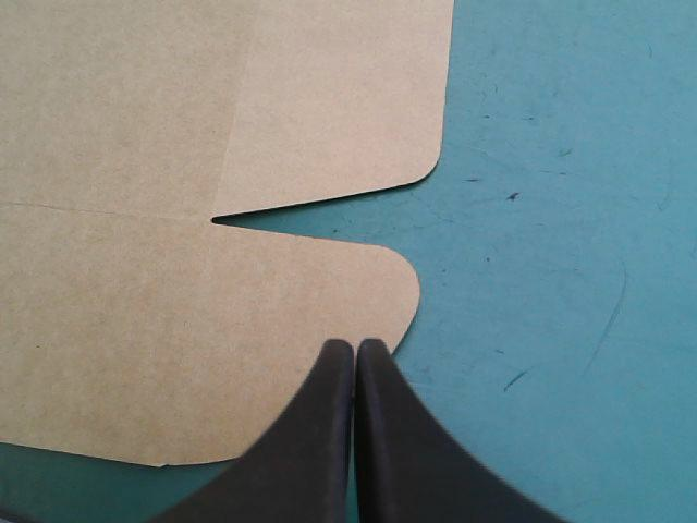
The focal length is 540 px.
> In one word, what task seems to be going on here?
Folding
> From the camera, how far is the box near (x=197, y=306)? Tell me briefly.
Close to 227 millimetres.
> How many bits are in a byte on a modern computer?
Eight bits
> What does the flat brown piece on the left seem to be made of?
It seems to be made of cardboard.
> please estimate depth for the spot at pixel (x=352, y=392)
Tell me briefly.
100 millimetres from the camera.
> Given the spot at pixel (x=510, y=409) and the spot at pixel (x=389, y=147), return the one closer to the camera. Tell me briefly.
The spot at pixel (x=510, y=409) is closer to the camera.
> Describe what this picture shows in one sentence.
A flat brown cardboard piece with rounded flaps lies on a scuffed blue-green surface, with the dark fingers of a gripper at the bottom.
